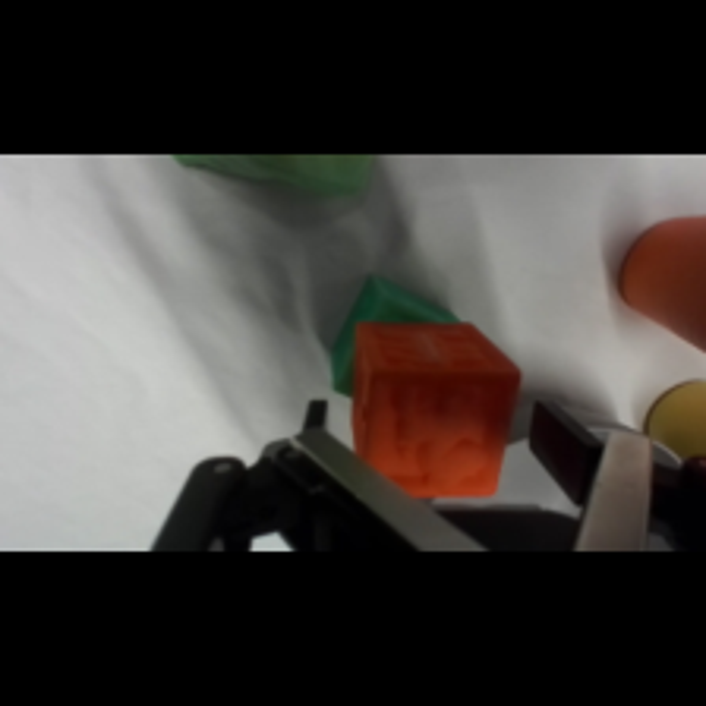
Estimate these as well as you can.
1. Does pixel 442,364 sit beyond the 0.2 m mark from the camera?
Nope
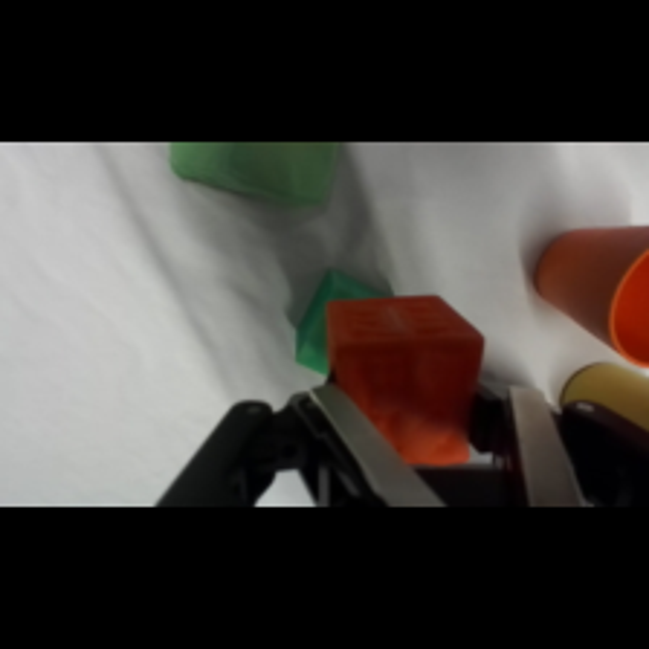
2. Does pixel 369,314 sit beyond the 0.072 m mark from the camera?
Yep
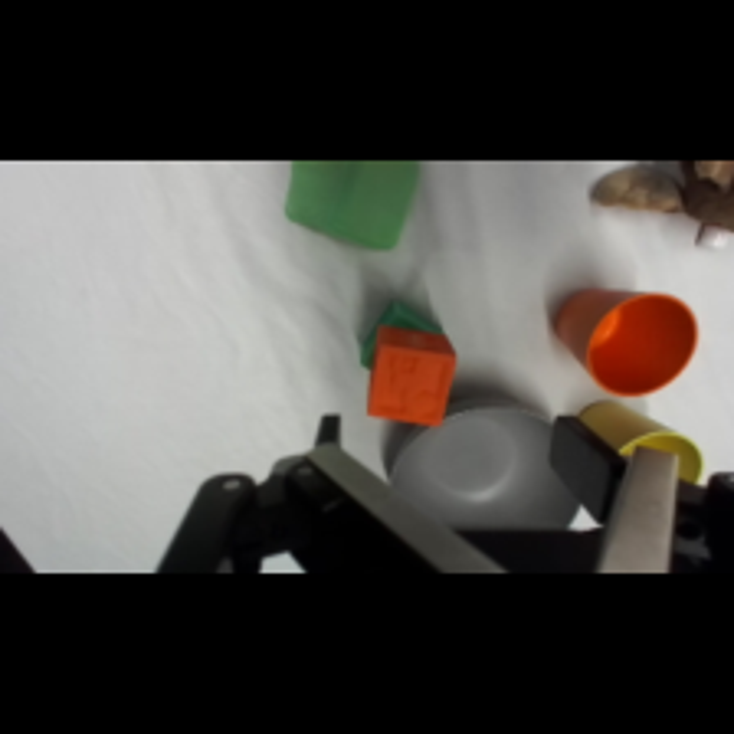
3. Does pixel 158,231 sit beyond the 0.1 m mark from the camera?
Yep
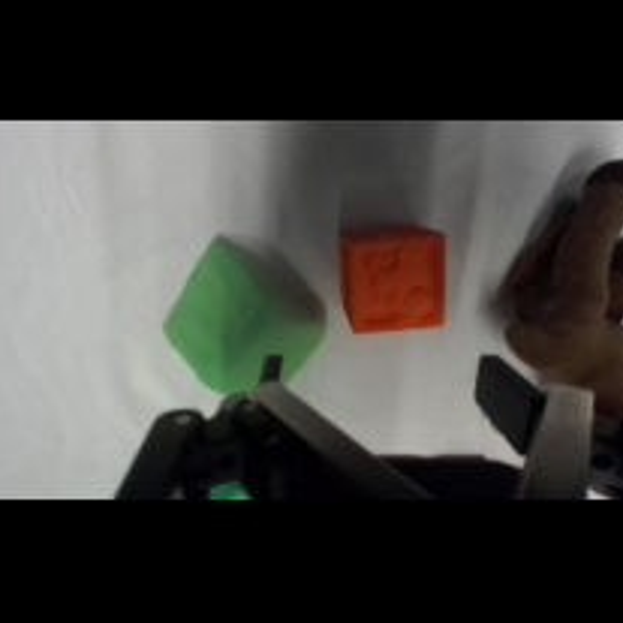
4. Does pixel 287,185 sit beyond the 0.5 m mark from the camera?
Nope
